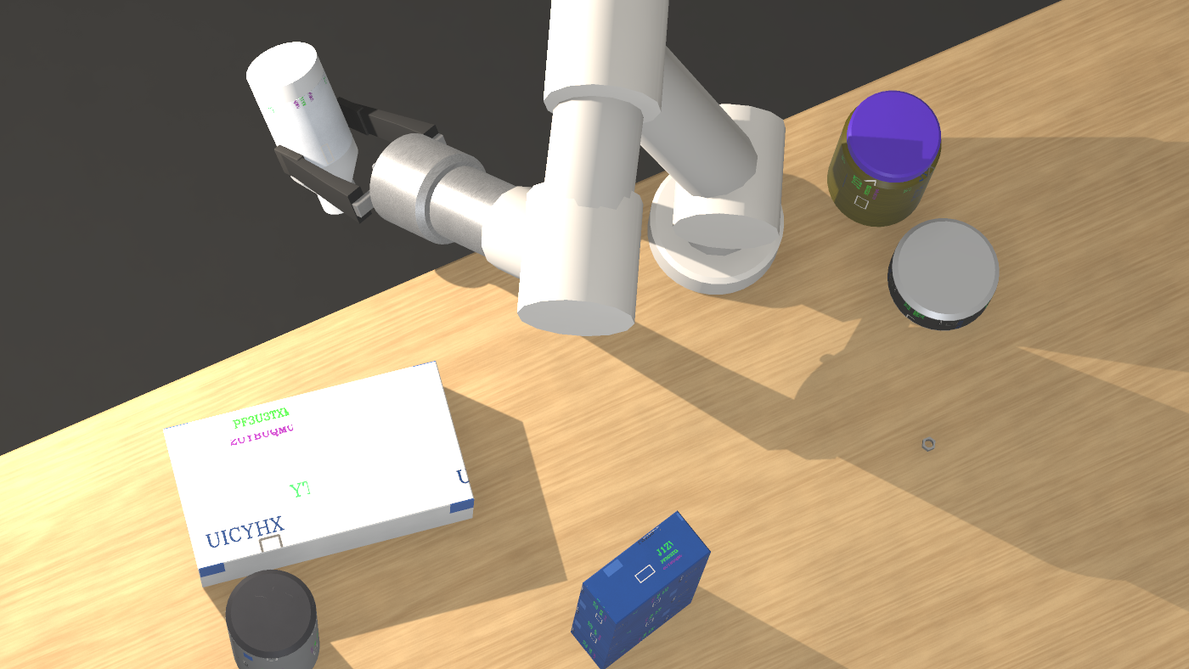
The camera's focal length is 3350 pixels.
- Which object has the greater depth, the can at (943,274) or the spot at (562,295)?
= can at (943,274)
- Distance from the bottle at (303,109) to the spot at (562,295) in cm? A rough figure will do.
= 32
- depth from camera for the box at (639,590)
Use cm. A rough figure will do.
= 240
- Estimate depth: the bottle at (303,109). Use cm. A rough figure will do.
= 247
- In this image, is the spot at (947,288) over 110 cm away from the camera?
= Yes
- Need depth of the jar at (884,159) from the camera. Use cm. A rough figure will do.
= 257
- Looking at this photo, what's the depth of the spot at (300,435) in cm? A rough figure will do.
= 254
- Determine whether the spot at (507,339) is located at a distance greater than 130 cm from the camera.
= Yes
